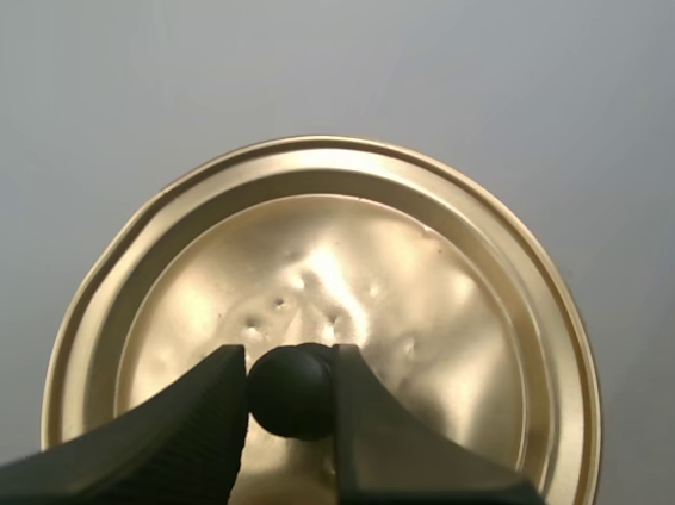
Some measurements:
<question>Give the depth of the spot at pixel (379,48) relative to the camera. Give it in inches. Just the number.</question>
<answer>12.2</answer>
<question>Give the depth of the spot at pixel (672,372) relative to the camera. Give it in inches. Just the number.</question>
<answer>17.1</answer>
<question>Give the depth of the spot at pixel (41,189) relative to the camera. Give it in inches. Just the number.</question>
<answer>11.8</answer>
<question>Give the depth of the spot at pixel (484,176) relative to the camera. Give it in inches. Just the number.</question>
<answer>13.6</answer>
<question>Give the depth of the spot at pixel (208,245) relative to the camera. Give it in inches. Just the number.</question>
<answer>6.3</answer>
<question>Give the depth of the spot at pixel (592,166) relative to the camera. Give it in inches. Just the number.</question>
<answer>14.2</answer>
